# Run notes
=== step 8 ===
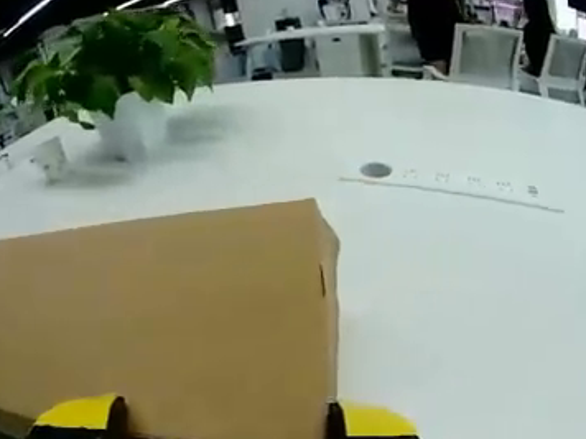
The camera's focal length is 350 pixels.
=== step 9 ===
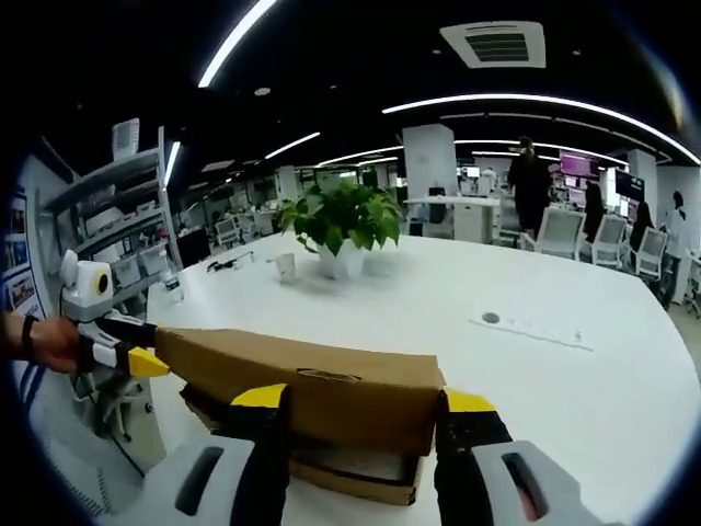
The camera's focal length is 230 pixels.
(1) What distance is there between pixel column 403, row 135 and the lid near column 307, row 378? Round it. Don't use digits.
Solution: six hundred six centimetres
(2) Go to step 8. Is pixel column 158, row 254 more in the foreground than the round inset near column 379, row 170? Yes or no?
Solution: yes
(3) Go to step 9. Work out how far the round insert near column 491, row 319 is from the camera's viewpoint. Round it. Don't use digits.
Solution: forty-three centimetres
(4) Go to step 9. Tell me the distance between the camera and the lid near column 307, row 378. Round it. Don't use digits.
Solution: eleven centimetres
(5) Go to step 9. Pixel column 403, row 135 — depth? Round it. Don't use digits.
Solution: four hundred eighty-two centimetres
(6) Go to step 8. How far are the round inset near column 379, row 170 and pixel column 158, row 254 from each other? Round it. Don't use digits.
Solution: thirty-four centimetres
